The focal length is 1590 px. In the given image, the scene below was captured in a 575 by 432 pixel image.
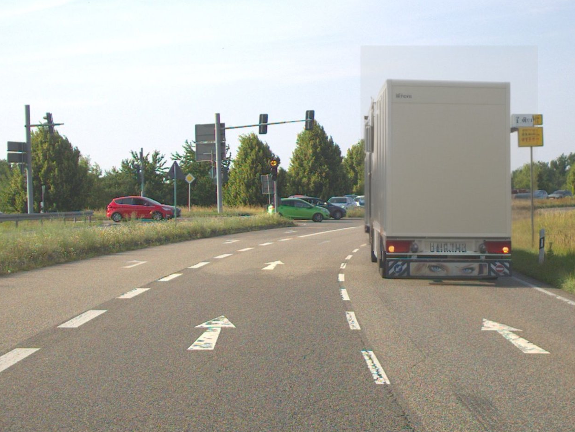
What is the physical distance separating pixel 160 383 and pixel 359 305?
33.9 ft

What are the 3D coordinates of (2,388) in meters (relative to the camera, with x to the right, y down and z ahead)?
(-2.35, 1.42, 13.10)

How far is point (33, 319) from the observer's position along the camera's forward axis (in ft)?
68.1

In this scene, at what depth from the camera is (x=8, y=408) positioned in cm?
1190

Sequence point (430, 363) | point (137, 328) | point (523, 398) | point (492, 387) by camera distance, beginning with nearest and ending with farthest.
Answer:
point (523, 398) < point (492, 387) < point (430, 363) < point (137, 328)

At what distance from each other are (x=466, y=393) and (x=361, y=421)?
79.8 inches

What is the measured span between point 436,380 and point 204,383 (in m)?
2.02

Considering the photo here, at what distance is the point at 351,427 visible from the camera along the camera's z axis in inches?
430

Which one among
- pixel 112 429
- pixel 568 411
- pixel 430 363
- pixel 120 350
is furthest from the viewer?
pixel 120 350

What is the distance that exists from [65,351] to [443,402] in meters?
5.57

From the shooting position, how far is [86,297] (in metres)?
25.3

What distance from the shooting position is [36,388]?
13088 mm

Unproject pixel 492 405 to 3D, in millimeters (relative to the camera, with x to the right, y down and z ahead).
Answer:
(1578, 1447, 12248)

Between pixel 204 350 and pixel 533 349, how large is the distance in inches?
137

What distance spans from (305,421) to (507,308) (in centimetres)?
1275

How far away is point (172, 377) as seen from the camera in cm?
1393

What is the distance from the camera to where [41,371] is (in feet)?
47.3

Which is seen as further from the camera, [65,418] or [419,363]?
[419,363]

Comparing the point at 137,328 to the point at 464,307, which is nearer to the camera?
the point at 137,328

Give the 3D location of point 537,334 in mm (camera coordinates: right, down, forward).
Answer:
(2993, 1406, 19013)

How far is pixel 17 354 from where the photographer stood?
15902 millimetres

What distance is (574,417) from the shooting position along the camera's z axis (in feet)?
37.9

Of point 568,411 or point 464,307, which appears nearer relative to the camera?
point 568,411
